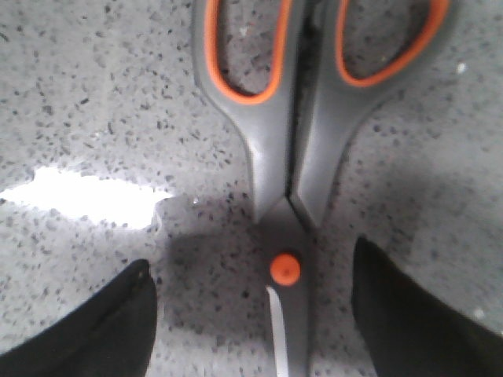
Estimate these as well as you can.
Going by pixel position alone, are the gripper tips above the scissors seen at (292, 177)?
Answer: no
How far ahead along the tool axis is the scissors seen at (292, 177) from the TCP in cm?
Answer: 2
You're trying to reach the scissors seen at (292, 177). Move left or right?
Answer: right
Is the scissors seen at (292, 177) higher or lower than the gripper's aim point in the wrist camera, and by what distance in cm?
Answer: up: 3
